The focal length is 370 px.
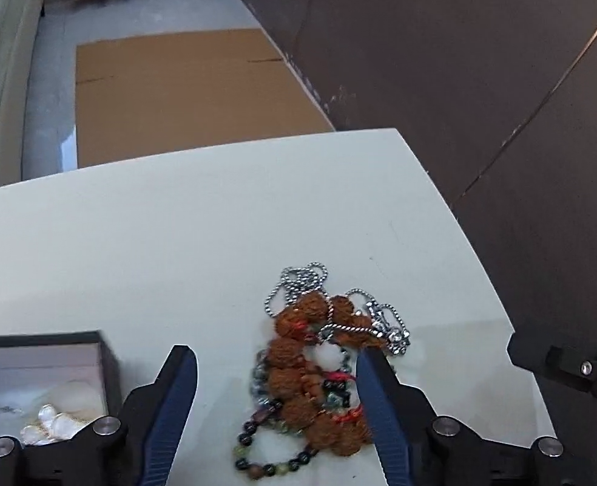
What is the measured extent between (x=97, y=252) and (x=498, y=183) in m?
0.648

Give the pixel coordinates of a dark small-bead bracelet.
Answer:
[264, 458]

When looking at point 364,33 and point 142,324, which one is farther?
point 364,33

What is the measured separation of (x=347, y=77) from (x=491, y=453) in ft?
3.263

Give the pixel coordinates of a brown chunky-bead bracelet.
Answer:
(307, 380)

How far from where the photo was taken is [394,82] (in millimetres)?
785

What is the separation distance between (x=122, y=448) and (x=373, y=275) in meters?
0.222

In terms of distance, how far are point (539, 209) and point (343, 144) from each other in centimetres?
43.5

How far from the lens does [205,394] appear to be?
195mm

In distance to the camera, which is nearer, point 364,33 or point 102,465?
point 102,465

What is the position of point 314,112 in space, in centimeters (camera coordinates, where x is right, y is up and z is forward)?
(5.1, 38.5, 105.4)

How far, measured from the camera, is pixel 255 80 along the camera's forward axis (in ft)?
3.498

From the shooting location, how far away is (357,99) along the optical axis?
918 millimetres

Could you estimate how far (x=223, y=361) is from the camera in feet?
0.682

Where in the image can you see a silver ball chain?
(301,278)

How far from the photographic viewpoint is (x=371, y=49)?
0.817 meters

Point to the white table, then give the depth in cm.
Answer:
(162, 246), 23.3 cm

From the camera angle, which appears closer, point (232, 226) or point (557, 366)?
point (557, 366)

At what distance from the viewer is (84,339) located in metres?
0.139

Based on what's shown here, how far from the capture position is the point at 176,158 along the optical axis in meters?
0.273

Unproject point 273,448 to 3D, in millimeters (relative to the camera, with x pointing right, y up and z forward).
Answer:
(-13, -116, 189)

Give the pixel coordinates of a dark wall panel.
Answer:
[483,17]
